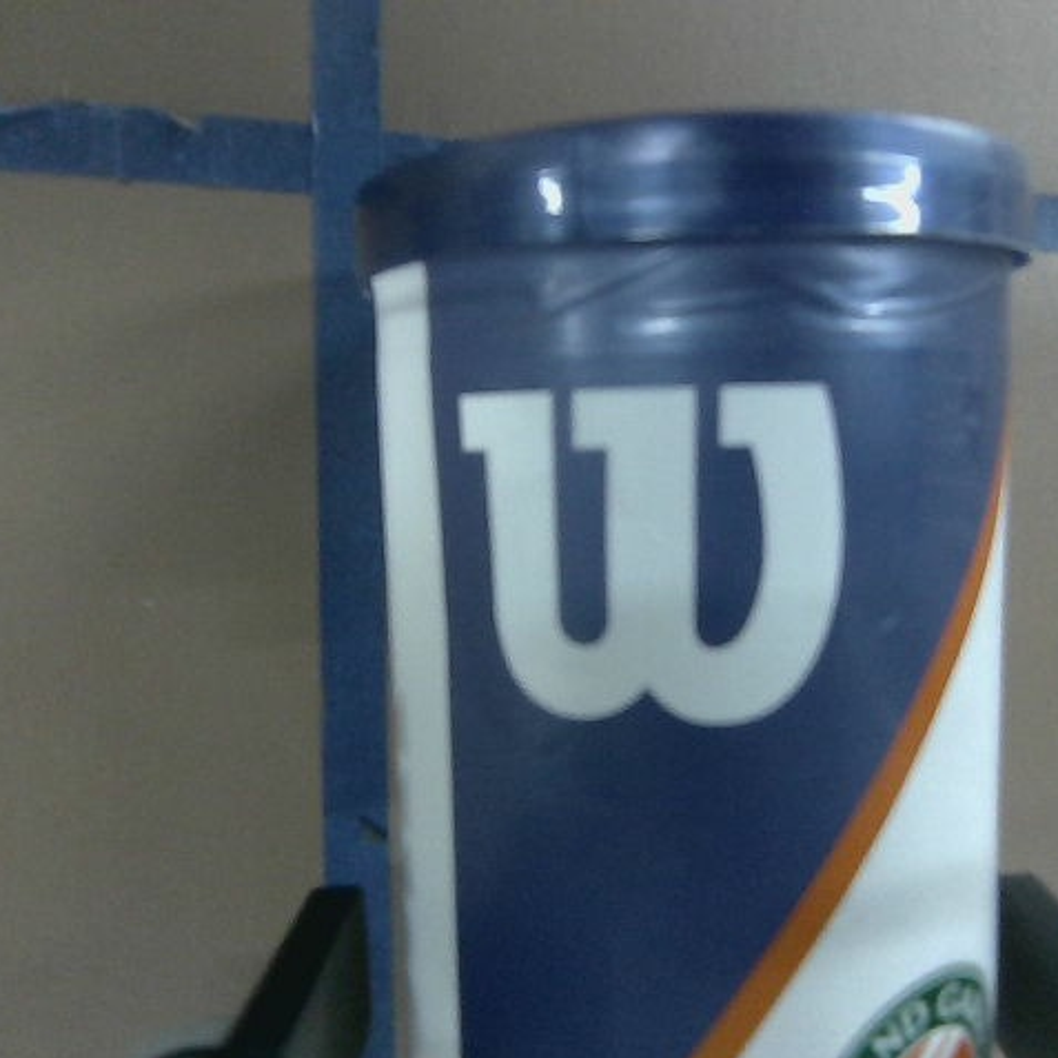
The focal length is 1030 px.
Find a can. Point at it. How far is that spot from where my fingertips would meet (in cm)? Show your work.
Where the fingertips would meet: at (665, 903), depth ≈ 16.0 cm
Can: at (690, 349), depth ≈ 10.0 cm
Ahead = object depth - fingertip depth = 10.0 - 16.0 = -6.0 cm
Right of the fingertips ≈ -0.2 cm
Down from the fingertips ≈ -7.5 cm
Straight-line distance = √(ahead² + right² + down²) = √((-6.0)² + (-0.2)² + (-7.5)²) = 9.6 cm
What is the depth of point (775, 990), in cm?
10.9
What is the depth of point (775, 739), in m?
0.11
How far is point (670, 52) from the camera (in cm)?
16.6
